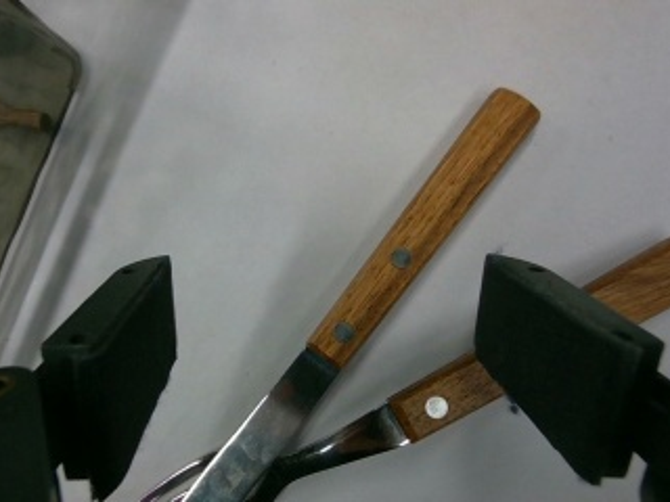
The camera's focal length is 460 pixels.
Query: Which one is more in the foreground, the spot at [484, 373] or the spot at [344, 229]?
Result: the spot at [484, 373]
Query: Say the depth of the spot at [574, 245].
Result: roughly 14.6 centimeters
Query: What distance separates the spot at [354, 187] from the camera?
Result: roughly 15.0 centimeters
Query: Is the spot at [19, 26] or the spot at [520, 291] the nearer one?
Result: the spot at [520, 291]
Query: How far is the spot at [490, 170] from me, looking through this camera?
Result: roughly 13.8 centimeters
